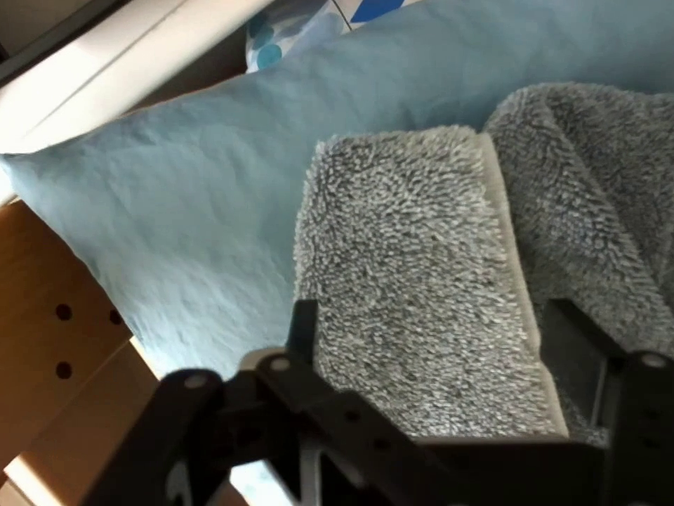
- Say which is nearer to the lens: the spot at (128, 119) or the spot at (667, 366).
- That would be the spot at (667, 366).
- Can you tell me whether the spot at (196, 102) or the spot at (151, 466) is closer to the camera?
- I'd say the spot at (151, 466).
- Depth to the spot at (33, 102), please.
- It's about 31.8 cm away.
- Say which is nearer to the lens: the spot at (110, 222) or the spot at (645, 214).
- Pretty sure it's the spot at (645, 214).
